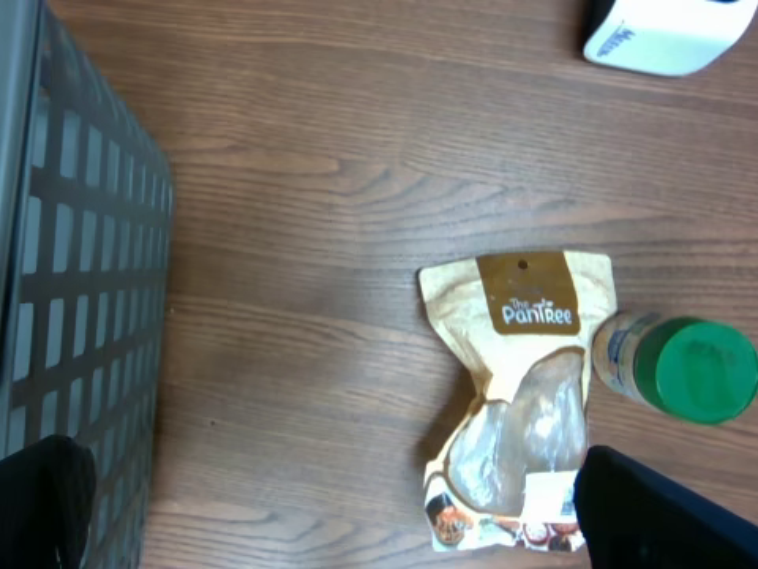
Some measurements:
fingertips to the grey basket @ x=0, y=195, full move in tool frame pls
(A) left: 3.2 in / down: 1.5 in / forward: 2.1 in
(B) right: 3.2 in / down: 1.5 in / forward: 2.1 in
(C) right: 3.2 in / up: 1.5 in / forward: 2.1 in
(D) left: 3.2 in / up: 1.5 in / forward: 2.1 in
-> D
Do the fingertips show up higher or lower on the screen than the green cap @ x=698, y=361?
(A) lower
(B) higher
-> A
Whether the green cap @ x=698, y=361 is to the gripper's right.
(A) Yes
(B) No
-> A
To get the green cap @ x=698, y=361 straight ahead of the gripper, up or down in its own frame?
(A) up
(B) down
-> B
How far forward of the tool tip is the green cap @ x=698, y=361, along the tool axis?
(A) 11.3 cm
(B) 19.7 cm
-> B
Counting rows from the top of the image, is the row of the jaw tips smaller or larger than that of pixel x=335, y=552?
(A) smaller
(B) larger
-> A
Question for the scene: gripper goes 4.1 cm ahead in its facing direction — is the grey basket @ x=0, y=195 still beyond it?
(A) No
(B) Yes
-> B
